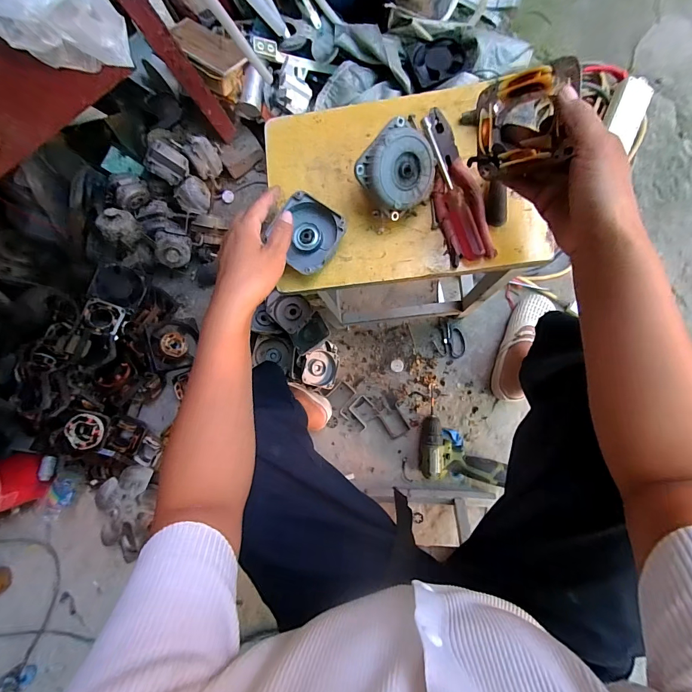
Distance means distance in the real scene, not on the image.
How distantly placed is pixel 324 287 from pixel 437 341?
47.7 centimetres

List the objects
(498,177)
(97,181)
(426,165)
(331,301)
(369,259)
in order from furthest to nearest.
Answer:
(97,181), (331,301), (369,259), (426,165), (498,177)

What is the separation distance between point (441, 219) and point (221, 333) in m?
0.280

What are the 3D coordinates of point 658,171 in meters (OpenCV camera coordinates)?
(0.711, -0.397, 0.797)

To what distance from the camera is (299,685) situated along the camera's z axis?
0.212m

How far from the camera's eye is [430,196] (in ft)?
1.393

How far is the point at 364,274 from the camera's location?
42.8 cm

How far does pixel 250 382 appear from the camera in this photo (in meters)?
0.365

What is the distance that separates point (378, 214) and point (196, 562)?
0.397 m

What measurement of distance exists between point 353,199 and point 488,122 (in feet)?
0.567

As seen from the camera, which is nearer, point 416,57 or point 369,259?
point 369,259

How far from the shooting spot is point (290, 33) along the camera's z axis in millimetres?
821

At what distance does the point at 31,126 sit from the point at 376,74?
74.3cm

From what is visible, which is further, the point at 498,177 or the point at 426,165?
the point at 426,165

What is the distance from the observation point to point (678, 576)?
0.214 m

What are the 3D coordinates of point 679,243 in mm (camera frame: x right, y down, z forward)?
(754, -231, 790)

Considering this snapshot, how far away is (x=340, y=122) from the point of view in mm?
453

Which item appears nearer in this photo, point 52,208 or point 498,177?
point 498,177

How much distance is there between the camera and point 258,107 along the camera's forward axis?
0.816m

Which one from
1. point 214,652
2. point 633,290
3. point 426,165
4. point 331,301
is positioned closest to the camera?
point 214,652

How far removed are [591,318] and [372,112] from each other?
0.357 meters

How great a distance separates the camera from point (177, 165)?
806mm

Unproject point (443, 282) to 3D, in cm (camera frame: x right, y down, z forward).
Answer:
(23.7, -15.4, 85.6)
